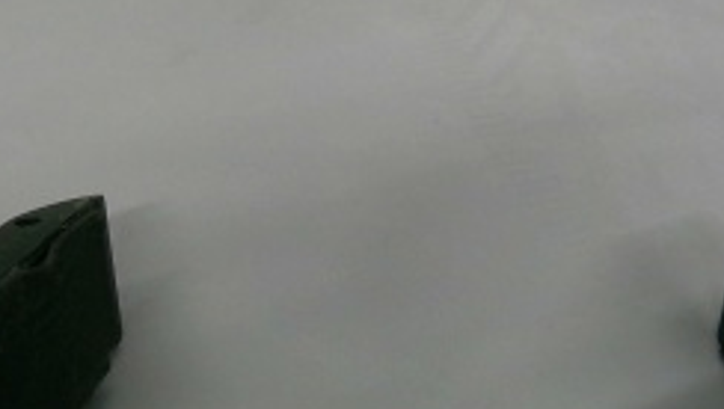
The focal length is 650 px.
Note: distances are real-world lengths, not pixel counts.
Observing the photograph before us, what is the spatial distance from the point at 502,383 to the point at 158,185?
0.226 feet

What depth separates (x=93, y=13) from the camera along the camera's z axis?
0.13 m

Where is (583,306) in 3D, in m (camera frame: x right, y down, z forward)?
(0.037, 0.017, 0.108)

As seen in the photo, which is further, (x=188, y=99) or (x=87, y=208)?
(x=188, y=99)

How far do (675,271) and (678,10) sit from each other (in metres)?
0.06

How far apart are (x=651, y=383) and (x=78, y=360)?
0.277 feet

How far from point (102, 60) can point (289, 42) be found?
38 millimetres

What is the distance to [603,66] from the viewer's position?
0.13 meters

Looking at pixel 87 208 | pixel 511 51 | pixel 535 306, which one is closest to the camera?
pixel 87 208

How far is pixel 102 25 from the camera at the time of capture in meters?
0.13

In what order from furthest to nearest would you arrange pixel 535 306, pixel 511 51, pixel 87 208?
pixel 511 51
pixel 535 306
pixel 87 208

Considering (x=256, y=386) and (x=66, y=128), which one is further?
(x=66, y=128)

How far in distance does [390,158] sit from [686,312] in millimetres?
57

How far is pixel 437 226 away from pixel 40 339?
2.58 inches

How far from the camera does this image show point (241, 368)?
104 mm

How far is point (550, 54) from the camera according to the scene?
0.424 feet

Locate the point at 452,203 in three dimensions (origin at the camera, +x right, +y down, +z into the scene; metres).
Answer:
(0.016, 0.000, 0.116)

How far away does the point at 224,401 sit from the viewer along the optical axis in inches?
4.00

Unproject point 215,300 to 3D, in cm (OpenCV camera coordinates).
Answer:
(-2.5, 1.6, 10.8)

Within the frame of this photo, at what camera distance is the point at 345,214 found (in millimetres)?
115

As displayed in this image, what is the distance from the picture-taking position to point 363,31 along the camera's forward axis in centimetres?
13.2

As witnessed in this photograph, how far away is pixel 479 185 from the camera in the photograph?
0.12m
